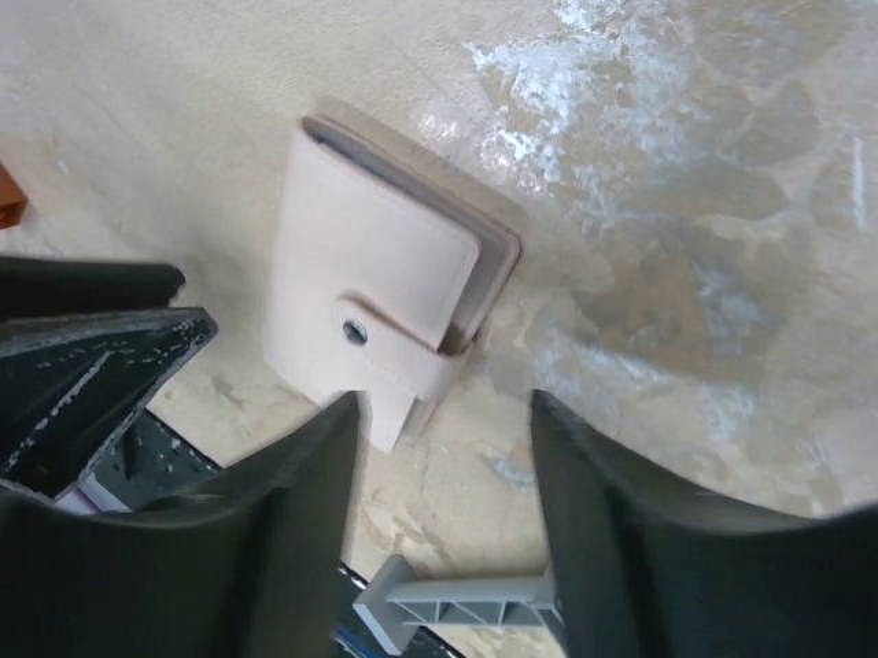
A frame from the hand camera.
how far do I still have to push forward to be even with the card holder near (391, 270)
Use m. 0.039 m
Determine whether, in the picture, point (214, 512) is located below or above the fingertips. below
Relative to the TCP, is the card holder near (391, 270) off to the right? no
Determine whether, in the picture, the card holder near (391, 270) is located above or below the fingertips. above
